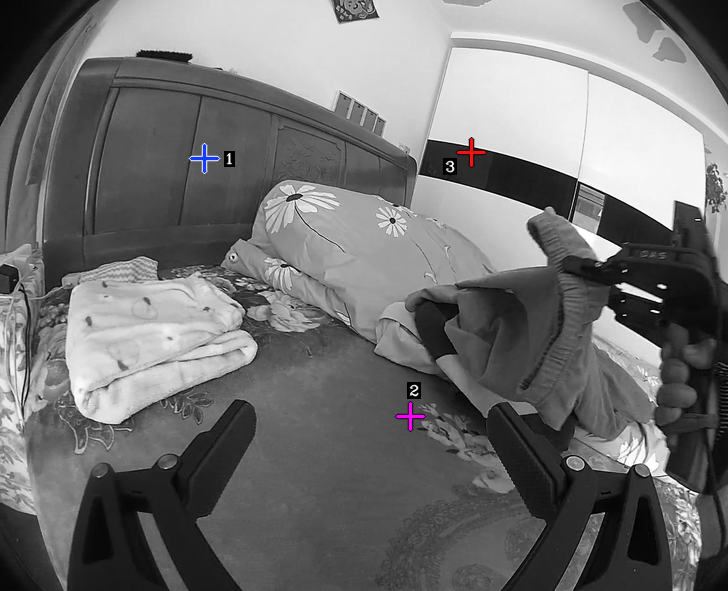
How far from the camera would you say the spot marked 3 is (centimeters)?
147.9 cm or so.

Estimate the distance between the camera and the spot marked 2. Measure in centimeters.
Estimated at 37.6 cm.

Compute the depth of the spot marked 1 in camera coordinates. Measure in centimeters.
That's 56.1 cm.

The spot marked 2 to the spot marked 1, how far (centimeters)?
Straight line: 77.4 cm.

